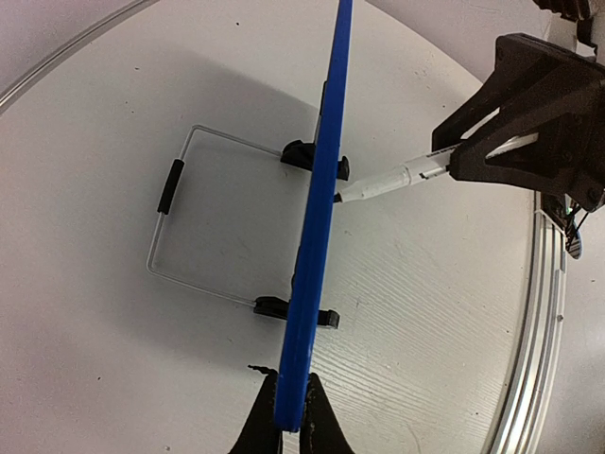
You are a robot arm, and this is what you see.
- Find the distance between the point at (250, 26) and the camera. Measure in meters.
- 0.418 meters
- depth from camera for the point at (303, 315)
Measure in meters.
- 0.064 meters
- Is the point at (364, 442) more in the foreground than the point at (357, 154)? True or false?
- true
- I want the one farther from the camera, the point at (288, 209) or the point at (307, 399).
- the point at (288, 209)
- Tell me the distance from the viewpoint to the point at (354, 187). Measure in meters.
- 0.128 meters
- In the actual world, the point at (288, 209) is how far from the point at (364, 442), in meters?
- 0.239 meters
